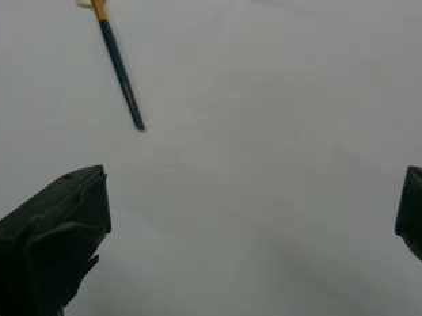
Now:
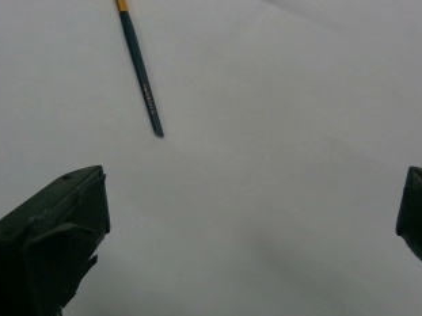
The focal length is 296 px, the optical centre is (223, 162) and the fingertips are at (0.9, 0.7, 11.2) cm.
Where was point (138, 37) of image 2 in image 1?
[117, 43]
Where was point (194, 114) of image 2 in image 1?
[174, 108]
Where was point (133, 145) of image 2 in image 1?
[118, 142]
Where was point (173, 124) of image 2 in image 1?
[154, 118]
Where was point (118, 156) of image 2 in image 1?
[105, 154]
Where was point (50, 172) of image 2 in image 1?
[41, 175]
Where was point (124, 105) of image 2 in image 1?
[107, 105]
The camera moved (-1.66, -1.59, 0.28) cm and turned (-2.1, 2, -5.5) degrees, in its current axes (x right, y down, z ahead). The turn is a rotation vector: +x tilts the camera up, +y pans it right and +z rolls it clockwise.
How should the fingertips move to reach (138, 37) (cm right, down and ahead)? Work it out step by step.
Match in image 1: (117, 43)
Lens distortion: small
With the camera's turn undone = (117, 43) rotated by (2.1, -2, 5.5) degrees = (116, 18)
Parallax in x = 116 - 138 = -22 px
Pixels from centre = 116 - 223 = -107 px
Depth = (focal length * move right - pixels from centre * move ahead) / parallax = (296 * (-1.66) - (-107) * 0.28) / (-22) = (-491.36 - (-29.96)) / (-22) = -461.4 / (-22) = 21.0 cm
Right of the camera = (x - centre x) * depth / focal length = (138 - 223) * 21.0 / 296 = -6.0 cm
Down from the camera = (y - centre y) * depth / focal length = (37 - 162) * 21.0 / 296 = -8.9 cm
Offset = (right, down, depth) - fingertips = (-6.0, -8.9, 21.0) - (0.9, 0.7, 11.2) = (-6.9, -9.6, 9.8) cm
Would the fingertips close on that exact spot? no
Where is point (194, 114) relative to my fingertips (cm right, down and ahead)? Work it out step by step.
Match in image 1: (174, 108)
Lens distortion: small
With the camera's turn undone = (174, 108) rotated by (2.1, -2, 5.5) degrees = (169, 91)
Parallax in x = 169 - 194 = -25 px
Pixels from centre = 169 - 223 = -54 px
Depth = (focal length * move right - pixels from centre * move ahead) / parallax = (296 * (-1.66) - (-54) * 0.28) / (-25) = (-491.36 - (-15.12)) / (-25) = -476.24 / (-25) = 19.0 cm
Right of the camera = (x - centre x) * depth / focal length = (194 - 223) * 19.0 / 296 = -1.9 cm
Down from the camera = (y - centre y) * depth / focal length = (114 - 162) * 19.0 / 296 = -3.1 cm
Offset = (right, down, depth) - fingertips = (-1.9, -3.1, 19.0) - (0.9, 0.7, 11.2) = (-2.8, -3.8, 7.8) cm
Would the fingertips close on that exact spot? no
